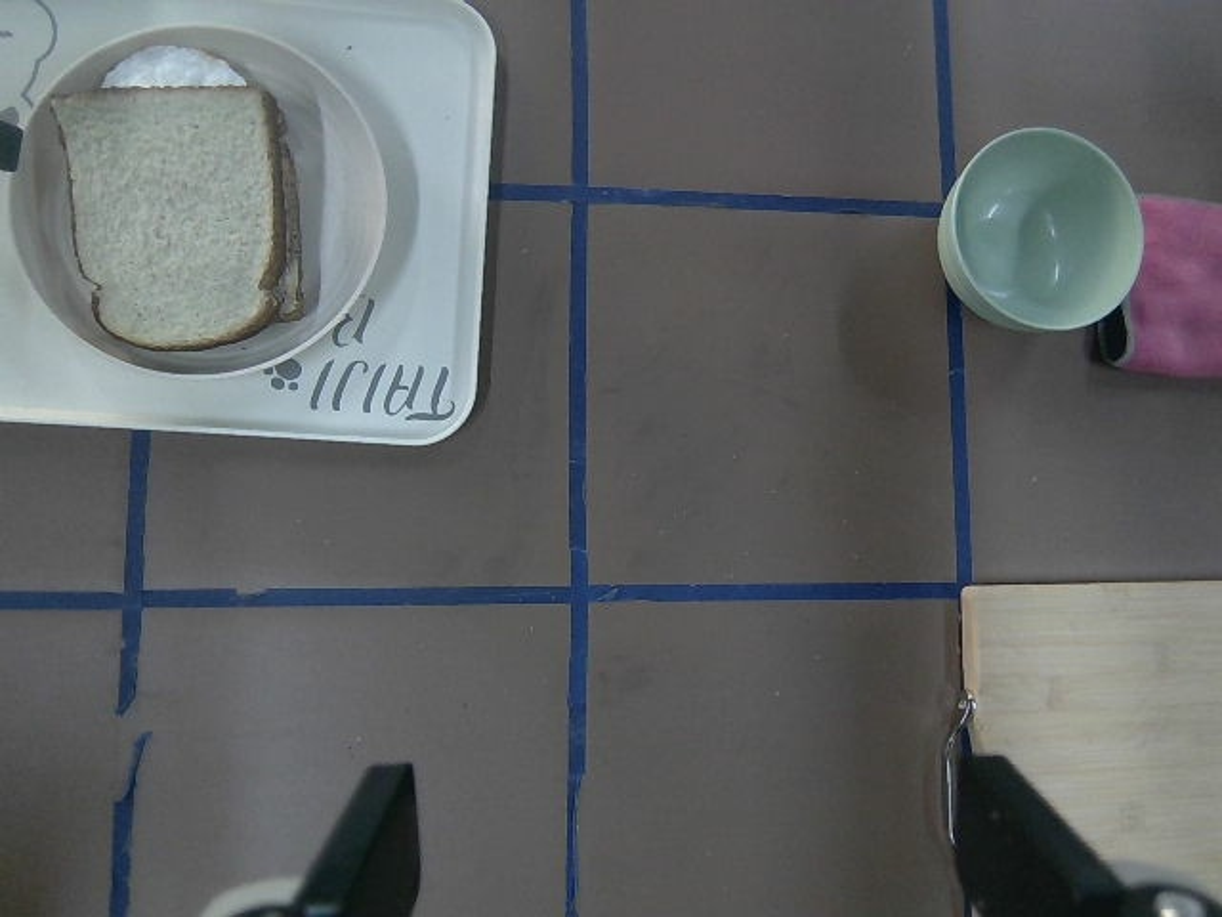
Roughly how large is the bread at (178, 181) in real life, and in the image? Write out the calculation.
Physical span ≈ 13.6 cm
Edge pixels: (163, 88), (206, 346)
Span in pixels = √((206 - 163)² + (346 - 88)²) = 262 px
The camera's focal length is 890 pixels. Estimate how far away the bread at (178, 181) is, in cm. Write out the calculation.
Distance from the camera = focal length × physical span / span in pixels = 890 × 13.6 / 262 = 46.2 cm
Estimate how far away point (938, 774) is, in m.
0.528
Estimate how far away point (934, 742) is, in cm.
53.0
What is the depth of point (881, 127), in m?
0.558
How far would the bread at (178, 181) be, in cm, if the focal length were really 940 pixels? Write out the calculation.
Distance from the camera = focal length × physical span / span in pixels = 940 × 13.6 / 262 = 48.8 cm
